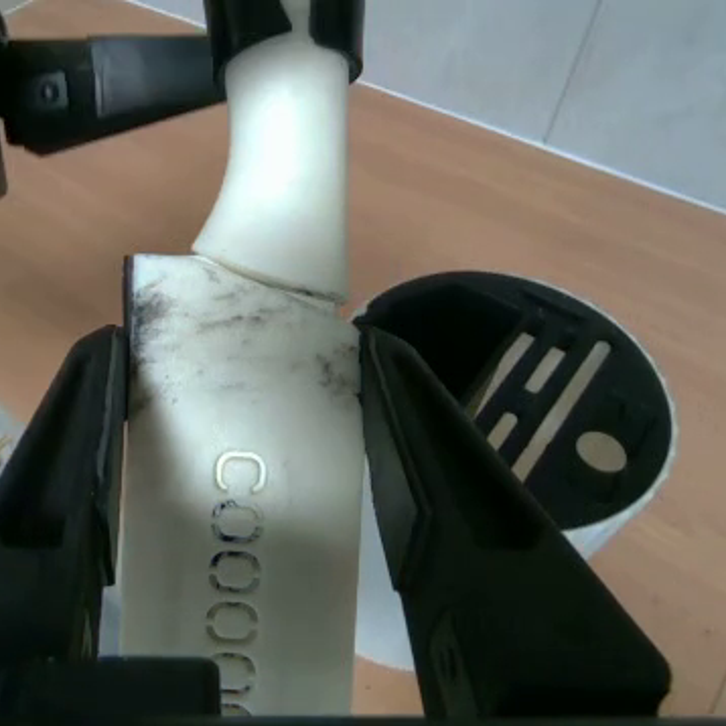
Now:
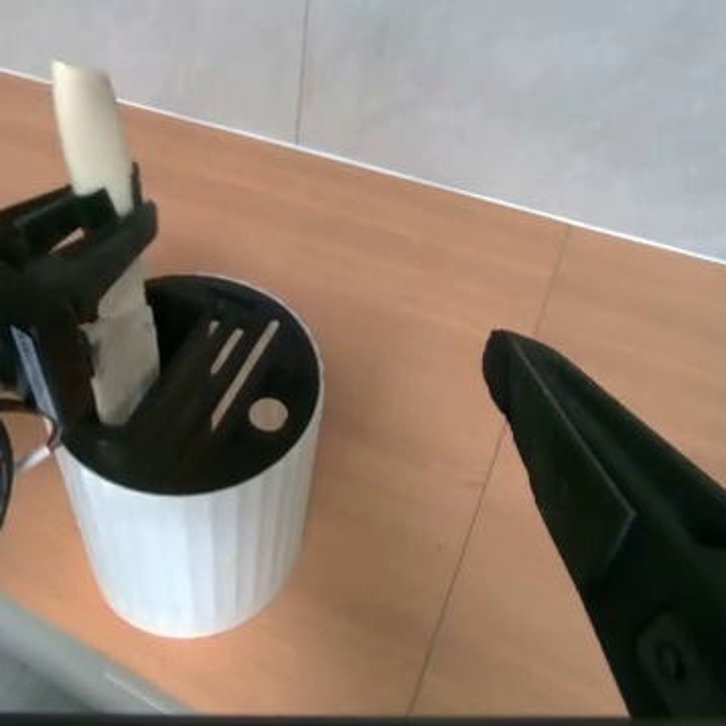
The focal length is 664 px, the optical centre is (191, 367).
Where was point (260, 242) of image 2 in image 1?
[492, 248]
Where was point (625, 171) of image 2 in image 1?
out of view
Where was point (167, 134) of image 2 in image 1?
[393, 120]
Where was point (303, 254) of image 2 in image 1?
[541, 267]
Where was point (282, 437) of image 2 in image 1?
[616, 481]
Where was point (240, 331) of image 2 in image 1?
[557, 347]
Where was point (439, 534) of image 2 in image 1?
[707, 616]
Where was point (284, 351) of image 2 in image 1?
[616, 379]
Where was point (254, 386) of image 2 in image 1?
[578, 414]
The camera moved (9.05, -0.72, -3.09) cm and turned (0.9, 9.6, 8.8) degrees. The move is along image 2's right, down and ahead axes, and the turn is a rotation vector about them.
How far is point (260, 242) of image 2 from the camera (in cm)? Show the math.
Same point in image 1: (492, 248)
Lens distortion: small
Without the rotation = (492, 248) rotated by (-0.9, -9.6, -8.8) degrees = (347, 231)
Disparity in x = 347 - 260 = 87 px
Pixels from centre = 347 - 191 = 156 px
Depth = (focal length × move right - pixels from centre × move ahead) / disparity = (664 × 9.05 - 156 × (-3.09)) / 87 = (6009.2 - (-482.04)) / 87 = 6491.24 / 87 = 74.6 cm
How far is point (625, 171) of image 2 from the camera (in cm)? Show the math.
Same point in image 1: out of view, so can't triangulate
Depth ≈ 61.3 cm
